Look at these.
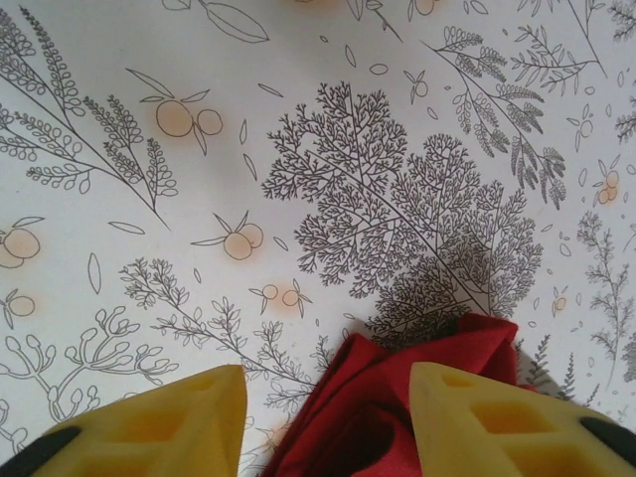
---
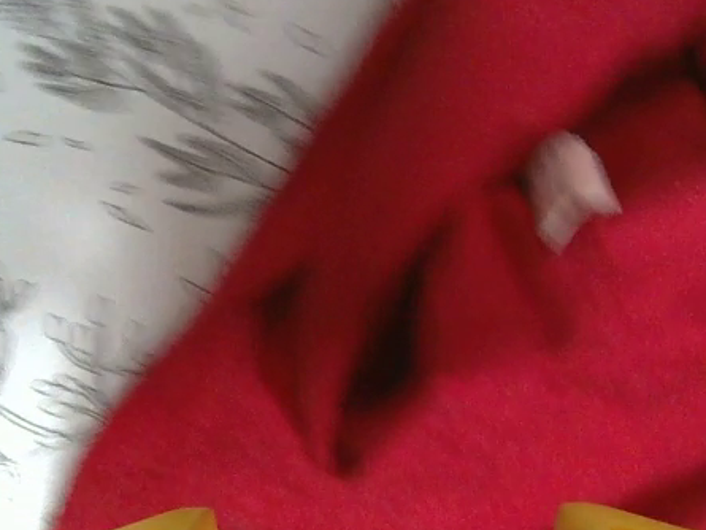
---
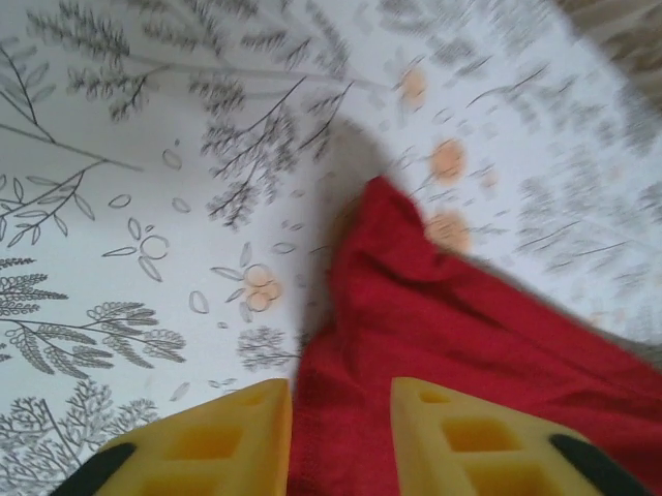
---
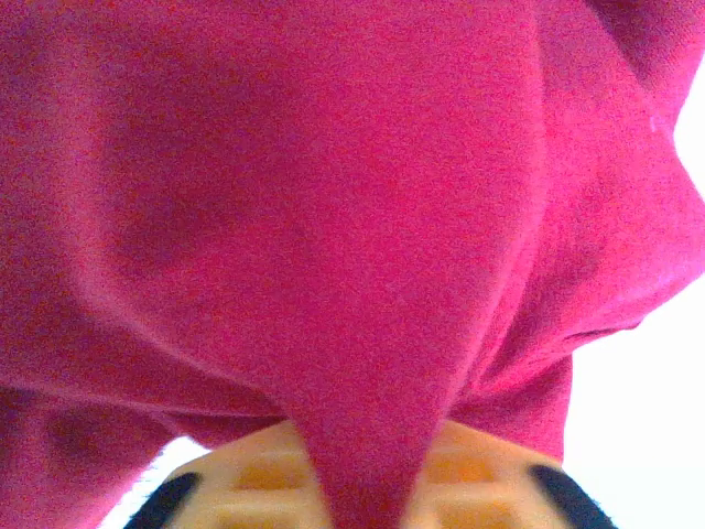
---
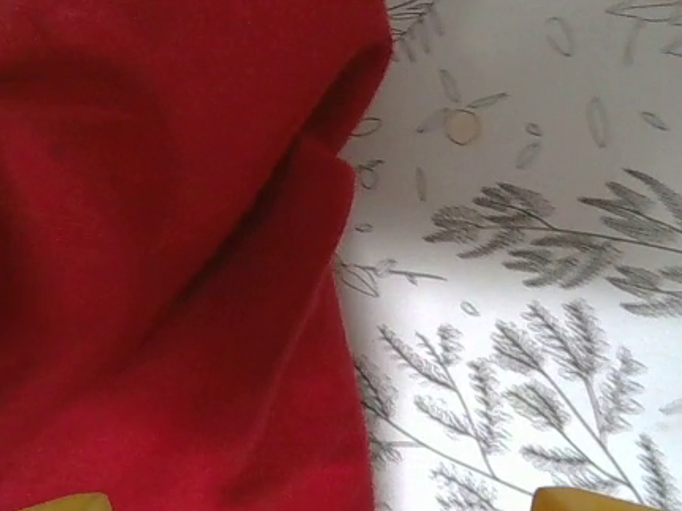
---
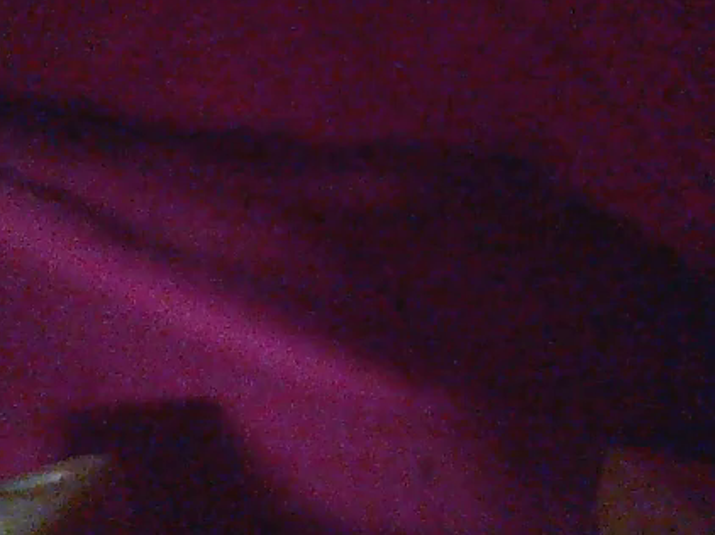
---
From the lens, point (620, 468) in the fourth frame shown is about 0.13 m away.
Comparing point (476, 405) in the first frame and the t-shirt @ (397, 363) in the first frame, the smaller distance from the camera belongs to point (476, 405) in the first frame.
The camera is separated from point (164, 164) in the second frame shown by 0.14 m.
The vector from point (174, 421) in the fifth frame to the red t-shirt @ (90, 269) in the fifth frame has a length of 0.05 m.
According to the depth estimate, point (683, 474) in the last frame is 0.08 m from the camera.
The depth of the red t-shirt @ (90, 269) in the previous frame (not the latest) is 0.14 m.
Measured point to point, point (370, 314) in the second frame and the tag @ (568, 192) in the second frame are 0.05 m apart.
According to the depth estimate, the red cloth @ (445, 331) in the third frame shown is 0.18 m from the camera.
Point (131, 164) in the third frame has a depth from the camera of 0.13 m.
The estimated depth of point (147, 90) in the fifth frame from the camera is 0.14 m.
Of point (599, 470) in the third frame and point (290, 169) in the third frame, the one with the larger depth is point (290, 169) in the third frame.
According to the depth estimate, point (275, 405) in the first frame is 0.17 m from the camera.
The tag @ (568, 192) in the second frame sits 0.13 m from the camera.
